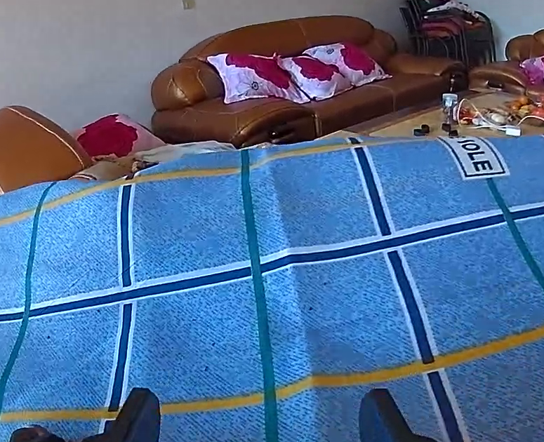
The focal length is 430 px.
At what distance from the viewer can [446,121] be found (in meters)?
1.575

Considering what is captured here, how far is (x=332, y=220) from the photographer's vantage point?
25.2cm

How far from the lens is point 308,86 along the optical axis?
2372 millimetres

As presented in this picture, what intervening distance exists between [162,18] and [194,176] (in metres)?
2.626

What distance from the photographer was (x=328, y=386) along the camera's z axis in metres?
0.178

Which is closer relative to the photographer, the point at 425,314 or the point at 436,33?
the point at 425,314

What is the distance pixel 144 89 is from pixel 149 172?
8.213ft

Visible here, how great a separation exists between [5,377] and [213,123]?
1.993 metres

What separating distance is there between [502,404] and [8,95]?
2560 millimetres

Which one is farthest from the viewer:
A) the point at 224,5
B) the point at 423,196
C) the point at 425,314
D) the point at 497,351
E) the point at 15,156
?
the point at 224,5

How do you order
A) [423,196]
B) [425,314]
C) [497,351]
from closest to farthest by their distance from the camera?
1. [497,351]
2. [425,314]
3. [423,196]

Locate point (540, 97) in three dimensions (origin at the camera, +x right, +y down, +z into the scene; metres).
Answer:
(1.243, -0.622, 1.683)

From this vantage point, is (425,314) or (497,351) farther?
(425,314)

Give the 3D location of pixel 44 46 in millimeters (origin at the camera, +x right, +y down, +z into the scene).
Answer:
(-1264, -1044, 2076)

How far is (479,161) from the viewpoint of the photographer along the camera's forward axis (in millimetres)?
262

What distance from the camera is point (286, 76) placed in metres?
2.365

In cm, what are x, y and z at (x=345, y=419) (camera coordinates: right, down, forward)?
(3.1, 8.1, 16.3)

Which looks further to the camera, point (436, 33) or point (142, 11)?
point (436, 33)

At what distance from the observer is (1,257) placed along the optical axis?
273 millimetres

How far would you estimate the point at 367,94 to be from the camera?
2.473 m

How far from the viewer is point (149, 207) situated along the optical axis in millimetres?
267

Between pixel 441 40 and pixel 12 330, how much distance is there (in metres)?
3.807

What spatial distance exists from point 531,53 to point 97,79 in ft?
10.356
